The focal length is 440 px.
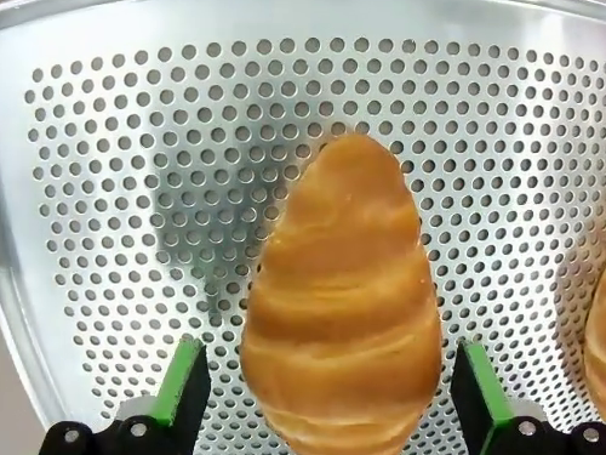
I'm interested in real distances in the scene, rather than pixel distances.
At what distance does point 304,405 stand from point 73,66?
13.5cm

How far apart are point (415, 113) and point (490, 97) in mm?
29

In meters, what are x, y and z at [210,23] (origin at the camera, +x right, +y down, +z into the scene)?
(-0.031, -0.065, 0.130)

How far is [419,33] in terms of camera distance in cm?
13.5

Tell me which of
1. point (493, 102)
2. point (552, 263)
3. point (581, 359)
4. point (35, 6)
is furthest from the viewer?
point (581, 359)

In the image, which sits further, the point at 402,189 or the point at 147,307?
the point at 147,307

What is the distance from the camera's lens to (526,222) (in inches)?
6.40

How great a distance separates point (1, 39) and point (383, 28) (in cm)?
13.7

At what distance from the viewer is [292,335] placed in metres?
0.126

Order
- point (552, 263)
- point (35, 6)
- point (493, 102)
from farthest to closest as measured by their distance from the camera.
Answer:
1. point (552, 263)
2. point (493, 102)
3. point (35, 6)

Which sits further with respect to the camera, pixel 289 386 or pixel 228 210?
pixel 228 210

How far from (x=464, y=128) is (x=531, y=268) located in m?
0.070

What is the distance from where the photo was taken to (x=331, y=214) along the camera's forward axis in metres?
0.124

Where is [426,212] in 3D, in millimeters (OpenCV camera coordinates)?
(45, -5, 157)

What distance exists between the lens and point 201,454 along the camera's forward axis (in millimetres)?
188

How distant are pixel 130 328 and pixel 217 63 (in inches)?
4.15

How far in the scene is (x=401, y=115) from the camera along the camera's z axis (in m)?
0.145

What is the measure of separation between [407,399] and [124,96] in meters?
0.134

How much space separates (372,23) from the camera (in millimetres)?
133

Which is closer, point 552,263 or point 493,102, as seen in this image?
point 493,102

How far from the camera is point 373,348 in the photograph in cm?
12.2

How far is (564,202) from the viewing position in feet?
0.527

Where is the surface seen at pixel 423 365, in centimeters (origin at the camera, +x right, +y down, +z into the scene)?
(3.6, 4.2, 12.6)
